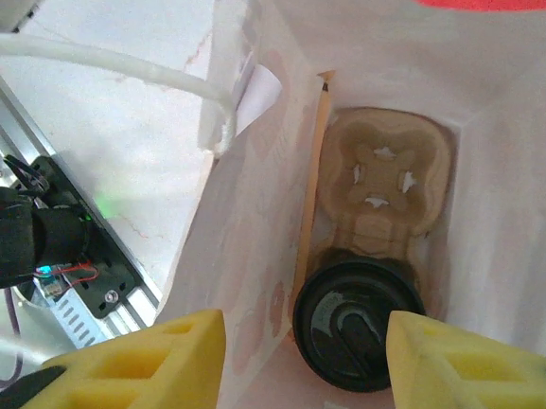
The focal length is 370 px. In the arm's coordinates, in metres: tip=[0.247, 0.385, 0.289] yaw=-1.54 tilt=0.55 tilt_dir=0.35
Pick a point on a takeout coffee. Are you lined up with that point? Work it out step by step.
Takeout coffee: pixel (358, 323)
Going straight down, the gripper lands at: (350, 256)
Gap right in the image ≈ 0.006 m
Gap up in the image ≈ -0.040 m
Image right, in the arm's axes = (cos(yaw), sin(yaw)) = (cos(-1.54), sin(-1.54)) = (0.031, -1.000)
Image up, in the arm's axes = (-sin(yaw), cos(yaw)) = (1.000, 0.031)
Move = gap right × image right + gap up × image up = 0.006 × (0.031, -1.000) + (-0.040) × (1.000, 0.031) = (-0.040, -0.007) m
New position = tip + move = (0.247, 0.385) + (-0.040, -0.007) = (0.207, 0.378) m
Length of the move = √((-0.040)² + (-0.007)²) = 0.041 m
Lined up (within 0.02 m)? 0.041 ≥ 0.02, so no
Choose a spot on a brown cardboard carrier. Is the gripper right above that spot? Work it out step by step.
Brown cardboard carrier: pixel (383, 181)
Going straight down, the gripper lands at: (350, 256)
Gap right in the image ≈ 0.025 m
Gap up in the image ≈ 0.060 m
Image right, in the arm's axes = (cos(yaw), sin(yaw)) = (cos(-1.54), sin(-1.54)) = (0.031, -1.000)
Image up, in the arm's axes = (-sin(yaw), cos(yaw)) = (1.000, 0.031)
Move = gap right × image right + gap up × image up = 0.025 × (0.031, -1.000) + 0.060 × (1.000, 0.031) = (0.061, -0.023) m
New position = tip + move = (0.247, 0.385) + (0.061, -0.023) = (0.308, 0.362) m
Length of the move = √(0.061² + (-0.023)²) = 0.065 m
Lined up (within 0.02 m)? 0.065 ≥ 0.02, so no
